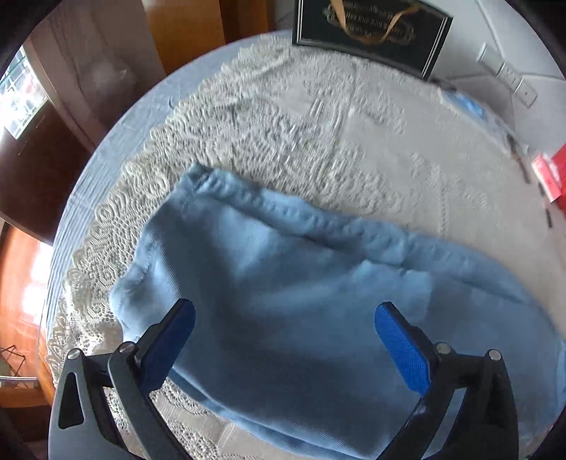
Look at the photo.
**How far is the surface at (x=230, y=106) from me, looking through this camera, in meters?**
0.225 m

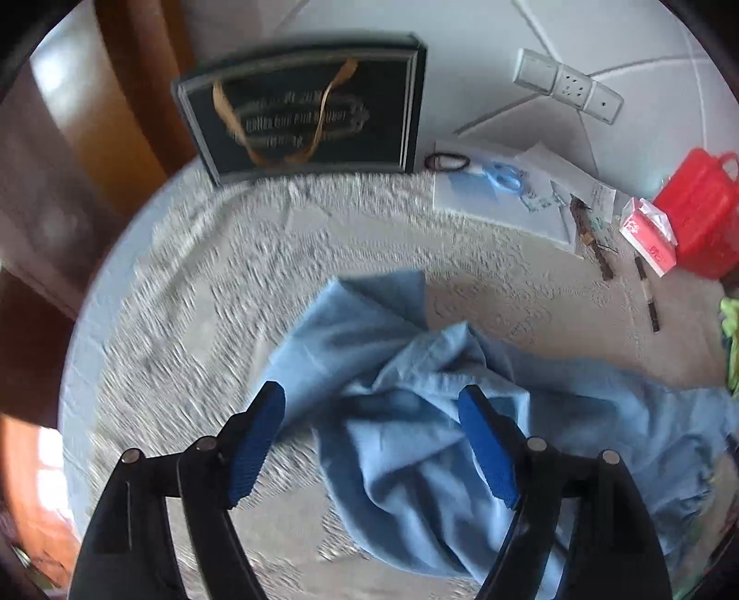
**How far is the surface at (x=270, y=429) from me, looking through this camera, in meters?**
0.099 m

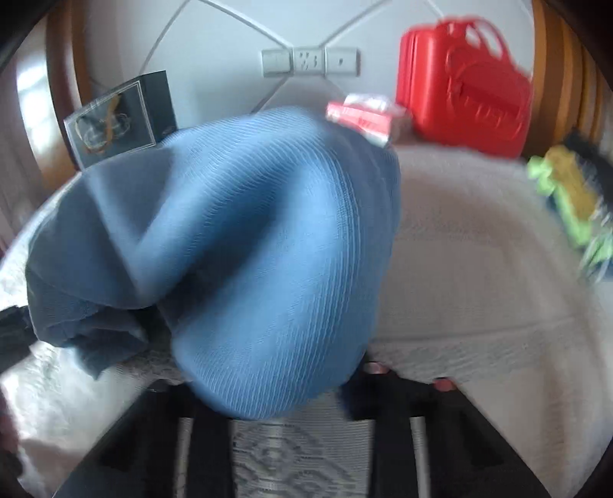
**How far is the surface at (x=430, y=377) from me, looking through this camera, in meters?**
0.111 m

